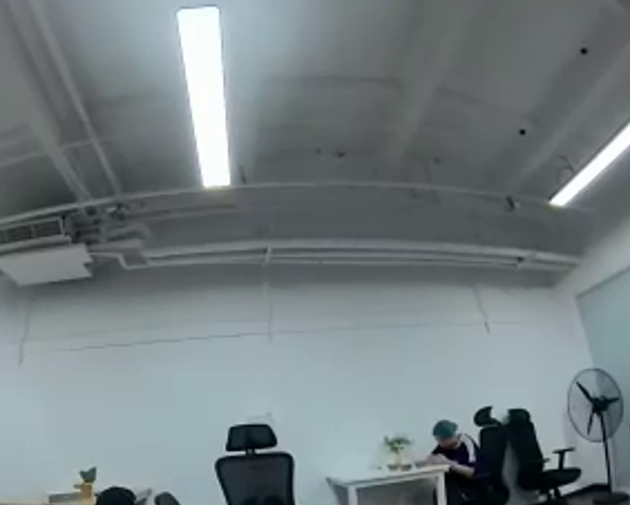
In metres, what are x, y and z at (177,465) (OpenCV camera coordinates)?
(-1.141, 1.751, 2.272)

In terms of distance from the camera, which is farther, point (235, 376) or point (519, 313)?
point (519, 313)

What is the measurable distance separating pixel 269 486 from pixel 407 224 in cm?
310.7

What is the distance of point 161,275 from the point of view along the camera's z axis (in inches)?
127.25

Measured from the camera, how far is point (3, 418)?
2.124m

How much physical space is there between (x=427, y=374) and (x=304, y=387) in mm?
1248

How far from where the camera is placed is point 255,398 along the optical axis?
8.949 ft

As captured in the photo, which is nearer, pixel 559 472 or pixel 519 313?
pixel 559 472

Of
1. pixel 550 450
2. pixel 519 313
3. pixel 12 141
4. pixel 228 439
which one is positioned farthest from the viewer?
pixel 519 313

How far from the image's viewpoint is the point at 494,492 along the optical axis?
2233 mm

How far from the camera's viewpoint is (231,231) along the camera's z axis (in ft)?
11.486

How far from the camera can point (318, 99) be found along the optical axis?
300.5 centimetres

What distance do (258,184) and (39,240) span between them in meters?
1.914

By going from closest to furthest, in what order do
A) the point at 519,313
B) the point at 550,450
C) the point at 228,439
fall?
the point at 228,439 < the point at 550,450 < the point at 519,313

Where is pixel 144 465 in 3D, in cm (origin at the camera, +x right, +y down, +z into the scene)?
(-144.3, 174.9, 220.9)

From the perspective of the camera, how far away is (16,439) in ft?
6.744

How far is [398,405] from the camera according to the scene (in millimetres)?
2936

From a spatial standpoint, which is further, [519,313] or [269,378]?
[519,313]

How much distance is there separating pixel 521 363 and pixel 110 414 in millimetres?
4300

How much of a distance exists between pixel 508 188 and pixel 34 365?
5446mm

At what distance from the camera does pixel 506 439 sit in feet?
8.463

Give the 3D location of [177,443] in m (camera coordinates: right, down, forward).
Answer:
(-1.161, 1.585, 2.379)

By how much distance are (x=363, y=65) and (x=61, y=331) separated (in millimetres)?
3618
